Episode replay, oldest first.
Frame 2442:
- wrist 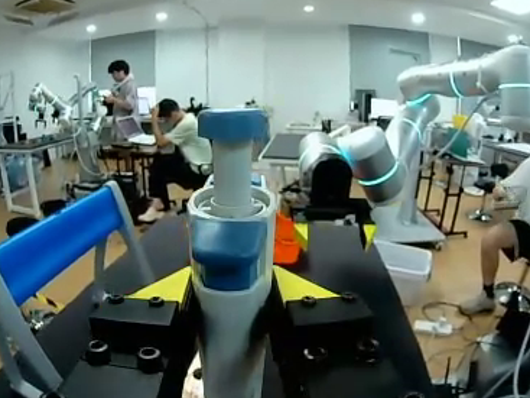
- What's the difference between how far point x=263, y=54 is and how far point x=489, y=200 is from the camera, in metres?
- 1.60m
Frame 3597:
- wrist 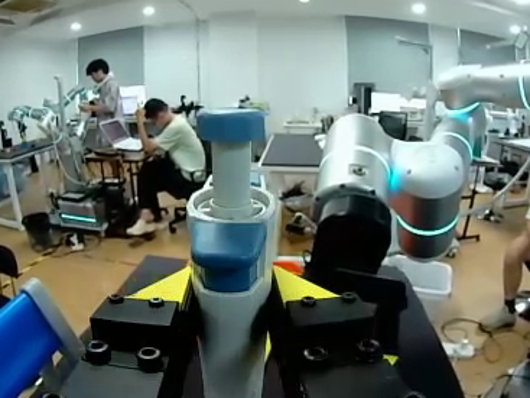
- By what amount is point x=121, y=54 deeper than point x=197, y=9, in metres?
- 0.83m
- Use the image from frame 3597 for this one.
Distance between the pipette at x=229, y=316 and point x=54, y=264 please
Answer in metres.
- 2.46m
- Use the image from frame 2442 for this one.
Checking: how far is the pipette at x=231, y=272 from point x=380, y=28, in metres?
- 6.04m
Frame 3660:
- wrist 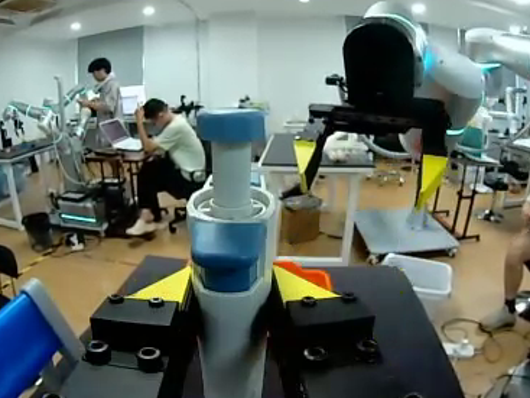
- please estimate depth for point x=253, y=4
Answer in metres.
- 4.04m
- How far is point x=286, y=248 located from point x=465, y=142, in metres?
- 1.79m
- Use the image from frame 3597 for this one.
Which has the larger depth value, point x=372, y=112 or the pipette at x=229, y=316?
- point x=372, y=112
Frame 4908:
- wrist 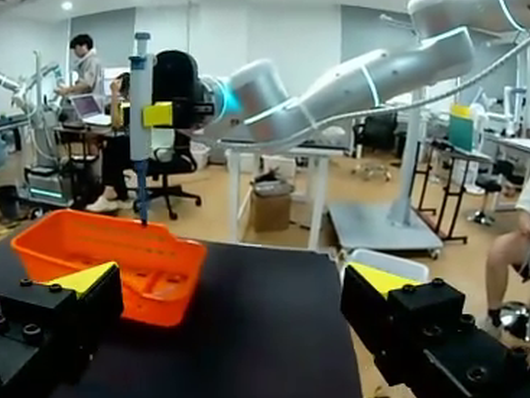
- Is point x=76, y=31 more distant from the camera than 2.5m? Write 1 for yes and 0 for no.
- 1
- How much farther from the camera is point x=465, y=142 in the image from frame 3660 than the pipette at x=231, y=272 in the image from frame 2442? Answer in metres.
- 2.14m
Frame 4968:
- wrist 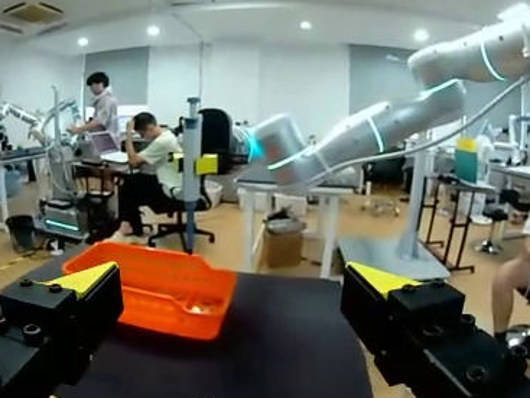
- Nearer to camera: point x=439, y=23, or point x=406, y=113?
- point x=406, y=113
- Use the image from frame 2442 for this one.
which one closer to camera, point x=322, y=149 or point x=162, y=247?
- point x=322, y=149
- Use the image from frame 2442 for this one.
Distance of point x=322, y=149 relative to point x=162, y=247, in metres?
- 0.51m
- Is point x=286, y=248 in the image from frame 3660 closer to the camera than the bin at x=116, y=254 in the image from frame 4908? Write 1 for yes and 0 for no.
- 0
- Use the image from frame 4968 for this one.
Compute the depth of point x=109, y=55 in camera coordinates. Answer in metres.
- 5.09m
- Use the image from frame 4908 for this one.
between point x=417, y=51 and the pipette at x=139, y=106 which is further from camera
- point x=417, y=51
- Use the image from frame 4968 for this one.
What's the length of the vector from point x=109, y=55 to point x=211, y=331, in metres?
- 6.32m
